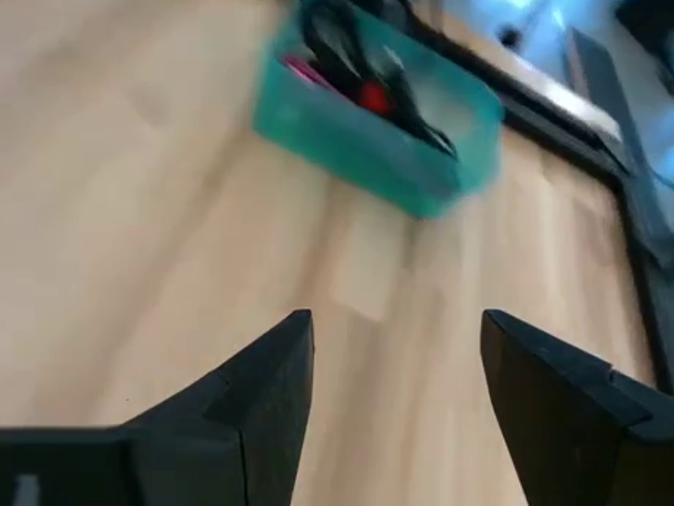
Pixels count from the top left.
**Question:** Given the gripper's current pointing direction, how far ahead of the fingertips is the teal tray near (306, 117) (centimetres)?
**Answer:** 24.4

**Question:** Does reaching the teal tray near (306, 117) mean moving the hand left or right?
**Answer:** left

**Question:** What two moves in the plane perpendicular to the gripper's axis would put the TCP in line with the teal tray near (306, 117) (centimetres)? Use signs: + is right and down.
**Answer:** (-4.9, -2.4)

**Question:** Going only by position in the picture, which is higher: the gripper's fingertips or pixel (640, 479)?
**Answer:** the gripper's fingertips

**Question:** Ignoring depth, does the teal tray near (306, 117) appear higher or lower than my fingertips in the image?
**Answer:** higher

